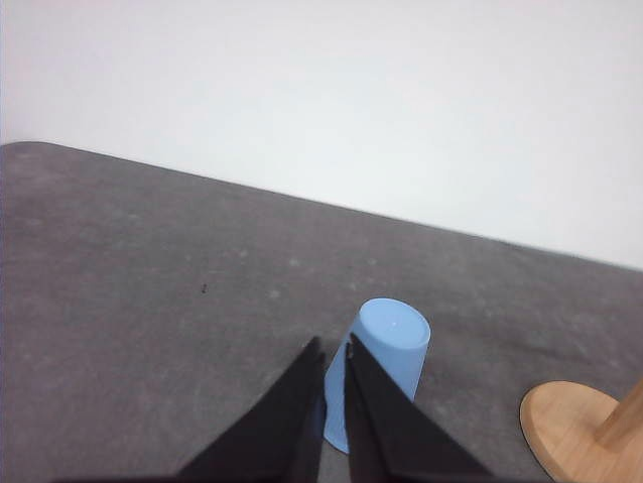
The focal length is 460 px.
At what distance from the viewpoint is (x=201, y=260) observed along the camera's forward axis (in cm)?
55.0

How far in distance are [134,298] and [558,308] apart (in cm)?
56.0

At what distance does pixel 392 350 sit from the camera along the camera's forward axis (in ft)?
1.082

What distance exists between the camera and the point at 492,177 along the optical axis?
74.3 centimetres

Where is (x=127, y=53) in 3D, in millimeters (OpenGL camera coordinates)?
(-270, 261, -650)

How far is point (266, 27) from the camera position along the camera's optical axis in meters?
0.630

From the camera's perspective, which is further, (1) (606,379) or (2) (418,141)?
(2) (418,141)

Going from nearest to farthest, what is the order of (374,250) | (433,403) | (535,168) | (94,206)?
(433,403), (94,206), (374,250), (535,168)

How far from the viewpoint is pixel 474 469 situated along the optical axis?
0.069 m

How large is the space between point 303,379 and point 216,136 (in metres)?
0.660

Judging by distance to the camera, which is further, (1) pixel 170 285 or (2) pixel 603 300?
(2) pixel 603 300

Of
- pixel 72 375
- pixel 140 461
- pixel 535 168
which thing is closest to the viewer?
pixel 140 461

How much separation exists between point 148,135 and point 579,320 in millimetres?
684

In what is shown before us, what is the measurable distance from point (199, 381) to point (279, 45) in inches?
18.26

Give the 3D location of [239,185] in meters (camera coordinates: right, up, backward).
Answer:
(-0.134, 0.092, -0.751)

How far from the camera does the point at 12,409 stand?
13.48 inches

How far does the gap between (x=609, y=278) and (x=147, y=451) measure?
0.758 metres

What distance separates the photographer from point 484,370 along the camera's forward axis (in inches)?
19.68

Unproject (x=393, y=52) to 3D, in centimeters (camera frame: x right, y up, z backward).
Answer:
(10.2, 26.6, -64.4)

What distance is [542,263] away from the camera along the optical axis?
30.06 inches

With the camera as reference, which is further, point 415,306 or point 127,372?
point 415,306

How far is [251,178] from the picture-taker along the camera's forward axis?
746 millimetres

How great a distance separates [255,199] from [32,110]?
0.347 metres
